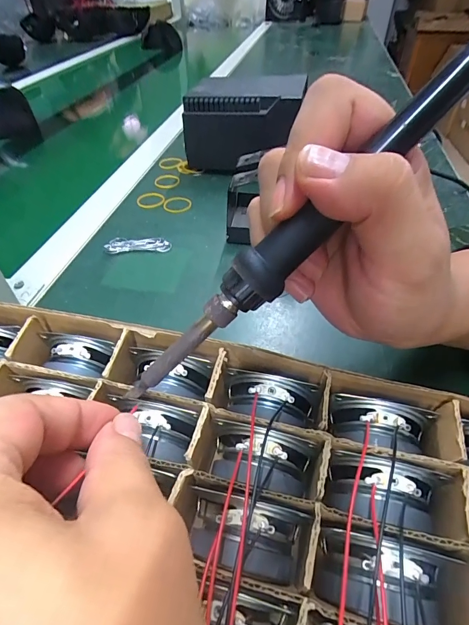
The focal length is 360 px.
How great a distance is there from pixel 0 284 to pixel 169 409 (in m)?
0.184

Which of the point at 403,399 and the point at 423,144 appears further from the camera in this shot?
the point at 423,144

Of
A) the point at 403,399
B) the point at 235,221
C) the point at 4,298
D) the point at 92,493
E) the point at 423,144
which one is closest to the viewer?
the point at 92,493

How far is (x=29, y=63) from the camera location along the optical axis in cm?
121.9

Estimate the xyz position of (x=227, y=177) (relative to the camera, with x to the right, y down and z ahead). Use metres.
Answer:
(-0.009, -0.173, 0.454)

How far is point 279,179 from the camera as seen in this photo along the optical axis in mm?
131

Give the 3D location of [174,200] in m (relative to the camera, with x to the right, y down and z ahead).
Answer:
(-0.069, -0.128, 0.406)

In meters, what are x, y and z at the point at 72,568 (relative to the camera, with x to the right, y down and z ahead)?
(-0.032, 0.050, 0.070)

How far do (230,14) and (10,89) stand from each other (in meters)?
1.249

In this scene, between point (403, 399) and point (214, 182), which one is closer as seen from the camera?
point (403, 399)

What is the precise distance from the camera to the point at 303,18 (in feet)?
4.537

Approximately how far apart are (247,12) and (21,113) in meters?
1.191

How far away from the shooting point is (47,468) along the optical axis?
12.5cm

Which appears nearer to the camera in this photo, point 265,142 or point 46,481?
point 46,481

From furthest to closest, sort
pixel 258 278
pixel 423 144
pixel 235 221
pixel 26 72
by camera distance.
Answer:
pixel 26 72 → pixel 423 144 → pixel 235 221 → pixel 258 278

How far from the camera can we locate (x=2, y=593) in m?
0.062

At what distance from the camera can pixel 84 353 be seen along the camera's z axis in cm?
19.3

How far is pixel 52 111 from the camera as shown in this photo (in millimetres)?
1524

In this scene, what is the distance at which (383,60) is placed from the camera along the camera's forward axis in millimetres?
1269

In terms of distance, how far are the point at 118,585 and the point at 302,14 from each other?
1.821 metres

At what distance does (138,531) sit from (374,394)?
134 mm

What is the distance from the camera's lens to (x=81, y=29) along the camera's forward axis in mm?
1132

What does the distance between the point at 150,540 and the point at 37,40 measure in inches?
61.37
